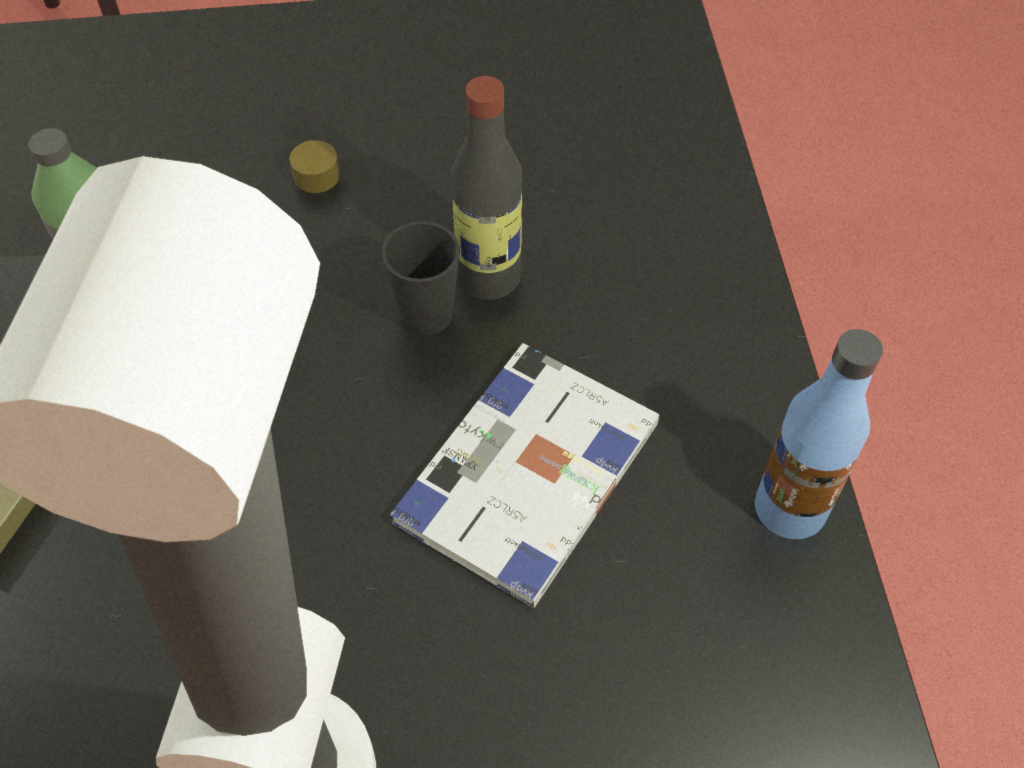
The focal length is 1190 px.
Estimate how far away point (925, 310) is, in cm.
188.9
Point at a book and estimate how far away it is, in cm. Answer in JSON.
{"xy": [525, 473], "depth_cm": 98.6}
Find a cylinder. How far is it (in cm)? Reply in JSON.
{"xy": [314, 166], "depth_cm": 116.0}
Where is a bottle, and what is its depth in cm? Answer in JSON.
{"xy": [487, 197], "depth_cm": 98.8}
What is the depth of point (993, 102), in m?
2.145
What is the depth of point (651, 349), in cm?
107.4
